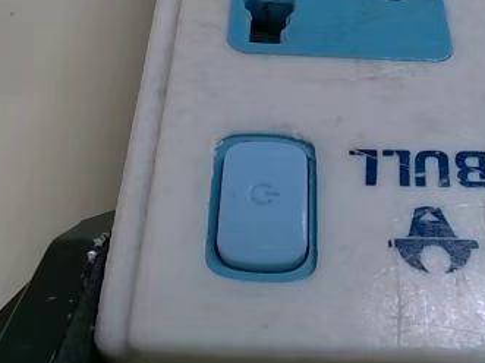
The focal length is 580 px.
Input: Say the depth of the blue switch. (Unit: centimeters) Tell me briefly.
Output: The blue switch lies at roughly 7.1 cm from the camera.
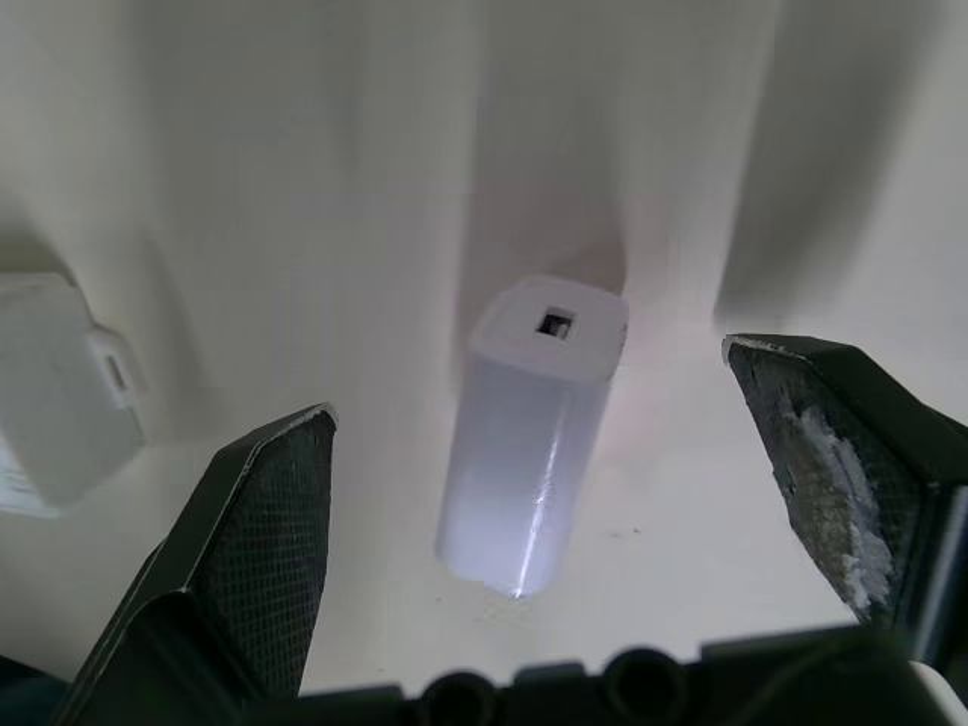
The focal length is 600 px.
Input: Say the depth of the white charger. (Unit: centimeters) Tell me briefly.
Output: The white charger lies at roughly 9.0 cm from the camera.
